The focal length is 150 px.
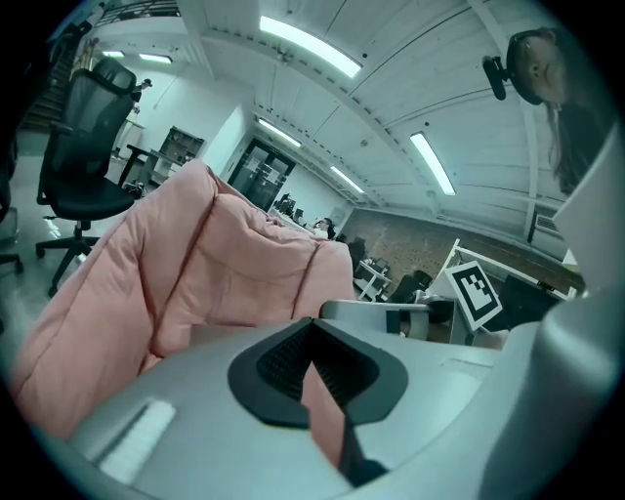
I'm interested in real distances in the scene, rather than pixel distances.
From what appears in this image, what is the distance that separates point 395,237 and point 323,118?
3.547 m

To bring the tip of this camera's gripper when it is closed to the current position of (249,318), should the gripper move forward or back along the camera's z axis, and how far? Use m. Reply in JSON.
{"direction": "forward", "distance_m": 0.260}

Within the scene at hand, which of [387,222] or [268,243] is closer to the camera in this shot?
[268,243]

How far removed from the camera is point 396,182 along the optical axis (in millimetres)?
3360

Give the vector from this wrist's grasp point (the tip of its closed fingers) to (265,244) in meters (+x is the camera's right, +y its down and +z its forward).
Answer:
(-0.141, -0.063, 0.296)

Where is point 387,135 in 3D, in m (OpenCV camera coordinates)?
(1.321, -1.990, 2.057)

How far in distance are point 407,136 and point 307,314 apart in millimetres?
2989

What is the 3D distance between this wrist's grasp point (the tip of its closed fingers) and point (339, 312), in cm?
1.7

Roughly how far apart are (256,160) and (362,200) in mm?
4022

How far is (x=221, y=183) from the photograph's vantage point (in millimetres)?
395

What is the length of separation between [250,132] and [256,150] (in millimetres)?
672

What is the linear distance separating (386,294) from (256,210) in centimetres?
381.1

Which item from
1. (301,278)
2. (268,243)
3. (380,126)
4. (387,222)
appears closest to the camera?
(268,243)

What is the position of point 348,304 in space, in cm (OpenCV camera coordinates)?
(3.1, 4.9, 12.0)

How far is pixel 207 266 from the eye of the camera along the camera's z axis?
33.7cm

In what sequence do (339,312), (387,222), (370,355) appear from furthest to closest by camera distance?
(387,222) > (339,312) > (370,355)

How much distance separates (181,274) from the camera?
0.294 m

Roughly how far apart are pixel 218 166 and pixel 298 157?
2.593 m

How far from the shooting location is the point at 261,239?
15.83 inches

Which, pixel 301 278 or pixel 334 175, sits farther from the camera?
pixel 334 175

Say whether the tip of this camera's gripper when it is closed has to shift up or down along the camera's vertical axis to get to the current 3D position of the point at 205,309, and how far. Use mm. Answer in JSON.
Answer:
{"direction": "down", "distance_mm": 102}

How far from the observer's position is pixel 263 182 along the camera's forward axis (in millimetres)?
4749

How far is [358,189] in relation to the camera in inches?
174.31

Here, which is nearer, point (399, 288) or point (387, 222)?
point (399, 288)

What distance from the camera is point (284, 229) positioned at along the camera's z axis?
1.606 feet

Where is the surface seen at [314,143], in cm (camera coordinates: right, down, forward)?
(7.7, -297.0, 365.2)

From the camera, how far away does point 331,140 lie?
126.30 inches
